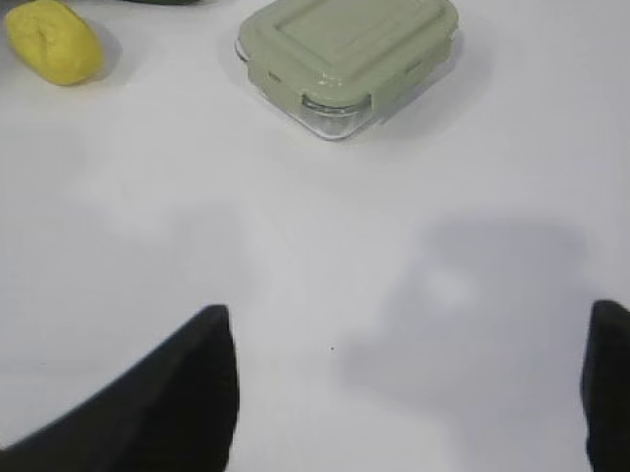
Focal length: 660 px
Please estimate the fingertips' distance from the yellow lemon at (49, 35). 40.3 centimeters.
